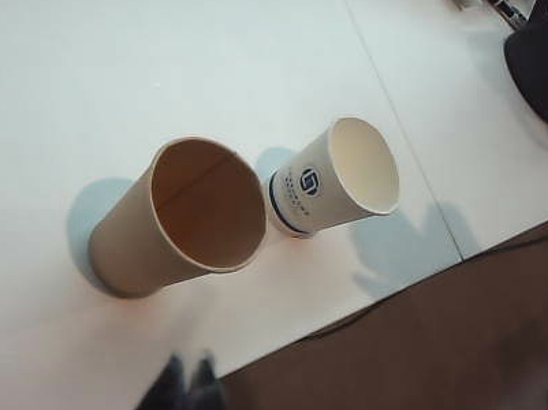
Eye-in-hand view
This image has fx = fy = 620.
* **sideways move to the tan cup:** 3.4 cm to the left
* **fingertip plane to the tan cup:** 24.4 cm
